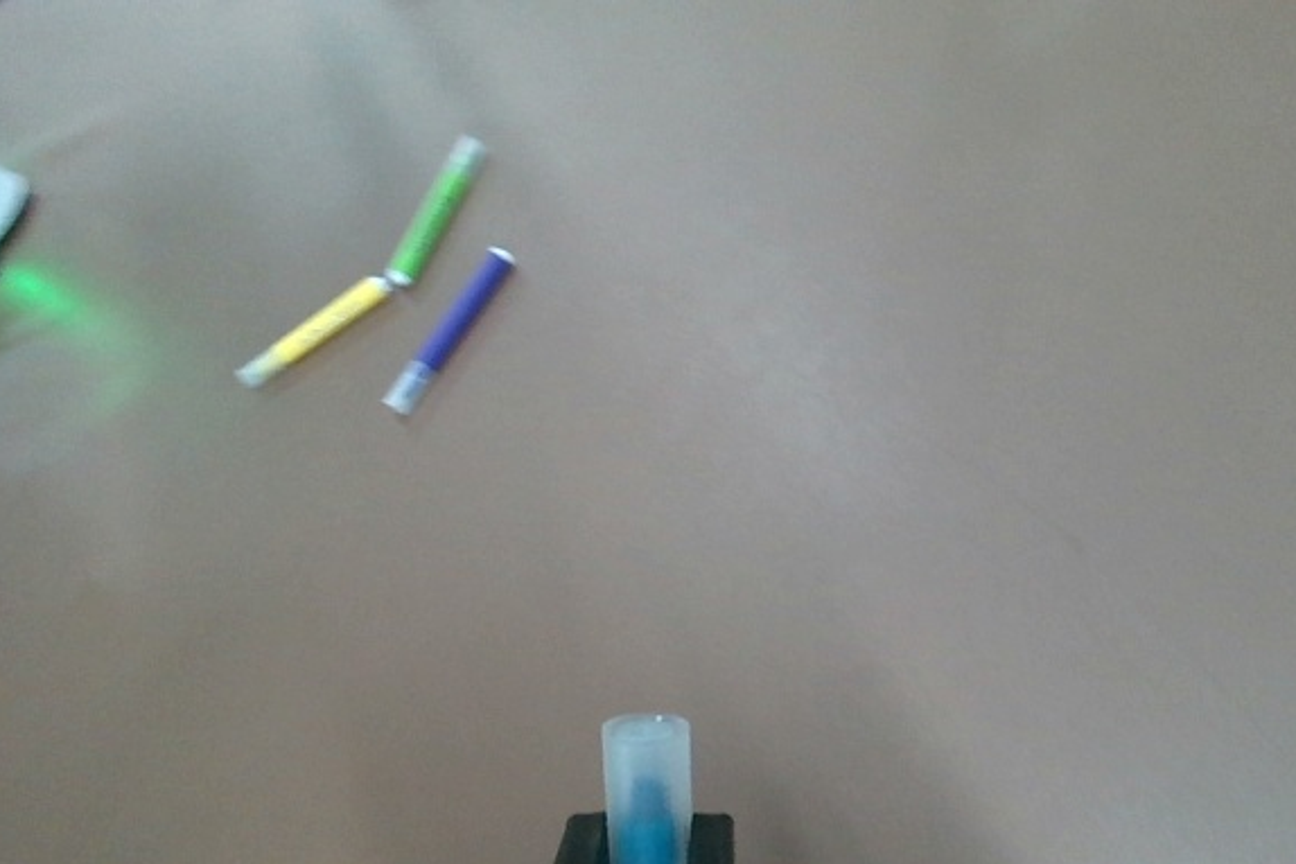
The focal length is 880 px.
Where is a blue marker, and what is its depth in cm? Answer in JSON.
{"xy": [468, 305], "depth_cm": 58.7}
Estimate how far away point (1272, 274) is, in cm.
39.8
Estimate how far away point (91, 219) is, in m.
0.89
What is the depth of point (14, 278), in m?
0.90
